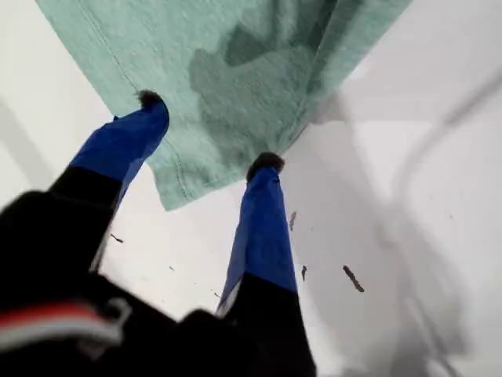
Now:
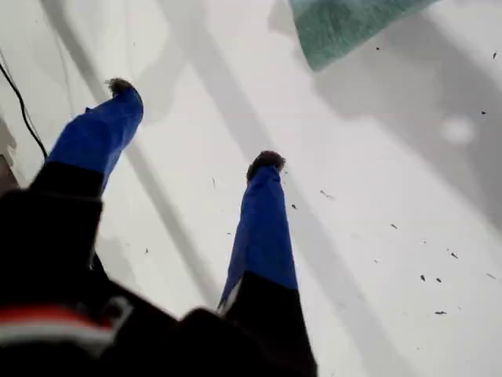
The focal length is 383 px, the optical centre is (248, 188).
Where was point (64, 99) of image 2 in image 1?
out of view
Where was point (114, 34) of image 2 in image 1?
out of view
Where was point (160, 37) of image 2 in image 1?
out of view
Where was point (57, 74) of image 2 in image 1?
out of view
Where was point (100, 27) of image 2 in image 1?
out of view
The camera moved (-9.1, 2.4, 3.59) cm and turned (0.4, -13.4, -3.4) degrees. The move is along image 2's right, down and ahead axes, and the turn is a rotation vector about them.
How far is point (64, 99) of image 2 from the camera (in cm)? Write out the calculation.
Same point in image 1: out of view, so can't triangulate
Depth ~ 45.4 cm
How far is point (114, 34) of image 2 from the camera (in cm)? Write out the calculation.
Same point in image 1: out of view, so can't triangulate
Depth ~ 33.3 cm
